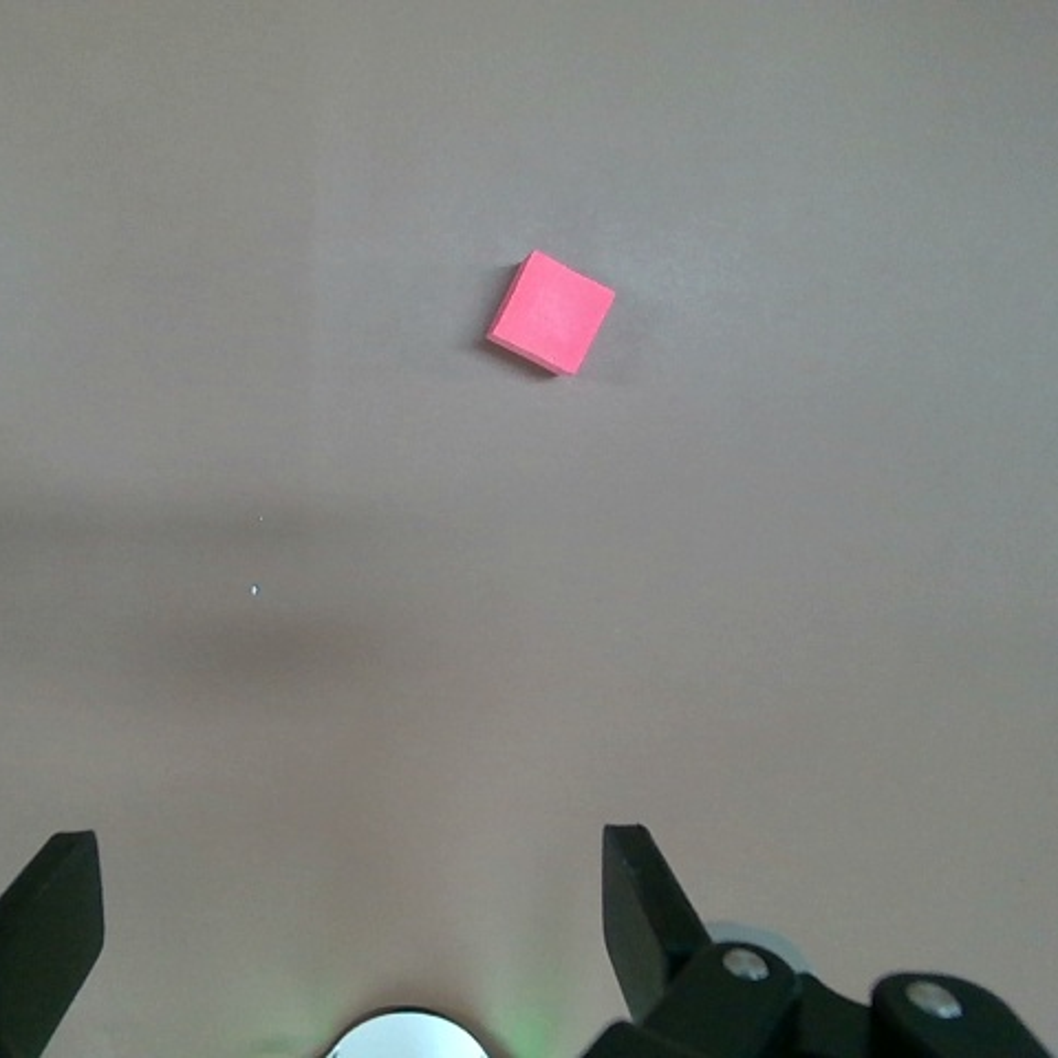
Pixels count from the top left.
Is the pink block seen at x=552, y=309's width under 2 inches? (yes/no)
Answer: No
